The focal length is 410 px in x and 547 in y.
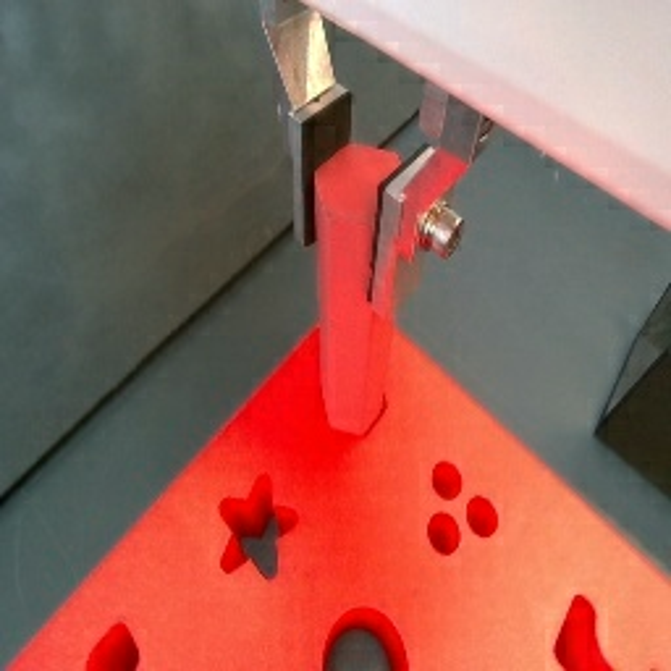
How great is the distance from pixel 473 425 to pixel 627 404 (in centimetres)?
10.2

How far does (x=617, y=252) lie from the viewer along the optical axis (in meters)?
0.338

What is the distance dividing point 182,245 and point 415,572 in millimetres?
223

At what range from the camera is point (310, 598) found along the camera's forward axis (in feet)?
0.589

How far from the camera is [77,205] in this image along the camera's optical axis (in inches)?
10.16

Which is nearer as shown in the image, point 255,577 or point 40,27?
point 255,577

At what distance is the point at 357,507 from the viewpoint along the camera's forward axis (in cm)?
19.8

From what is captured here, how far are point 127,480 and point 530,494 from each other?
0.231 meters

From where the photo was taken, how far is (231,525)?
0.688ft

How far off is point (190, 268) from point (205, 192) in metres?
0.045

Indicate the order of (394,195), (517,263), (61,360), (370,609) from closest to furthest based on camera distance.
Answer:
(394,195) → (370,609) → (61,360) → (517,263)

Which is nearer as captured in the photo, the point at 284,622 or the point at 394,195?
the point at 394,195

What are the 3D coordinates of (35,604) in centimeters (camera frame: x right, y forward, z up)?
(-16.1, 22.4, -11.0)

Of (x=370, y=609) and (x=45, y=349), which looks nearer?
(x=370, y=609)

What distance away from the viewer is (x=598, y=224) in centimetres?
35.3

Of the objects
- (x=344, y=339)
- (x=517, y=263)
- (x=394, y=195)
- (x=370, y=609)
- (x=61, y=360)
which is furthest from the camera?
(x=517, y=263)

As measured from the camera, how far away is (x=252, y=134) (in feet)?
1.061

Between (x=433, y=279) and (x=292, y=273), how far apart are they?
11.3cm

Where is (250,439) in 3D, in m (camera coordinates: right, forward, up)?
(-0.040, 0.213, -0.039)

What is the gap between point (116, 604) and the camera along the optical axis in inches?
7.03

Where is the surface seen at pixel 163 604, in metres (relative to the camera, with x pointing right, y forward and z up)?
(-0.072, 0.178, -0.087)

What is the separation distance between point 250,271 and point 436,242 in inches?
9.37

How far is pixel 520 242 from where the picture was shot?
1.126ft
